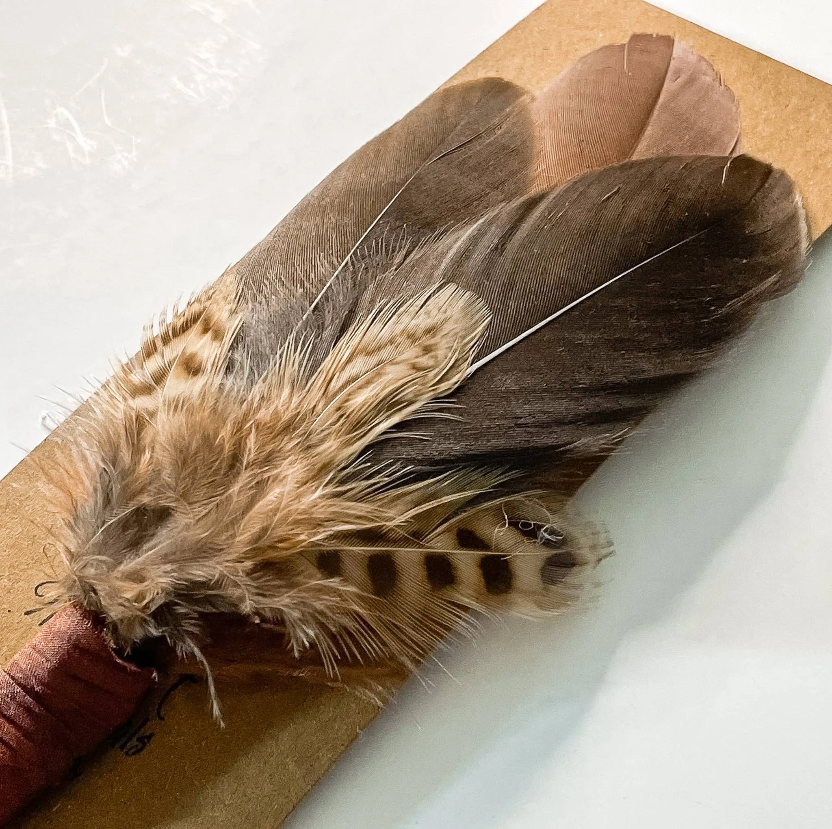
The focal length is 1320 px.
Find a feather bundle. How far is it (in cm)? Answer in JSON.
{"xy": [429, 366], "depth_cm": 21.0}
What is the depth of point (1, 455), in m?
0.242
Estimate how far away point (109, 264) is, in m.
0.259
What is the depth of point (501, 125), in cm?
23.5
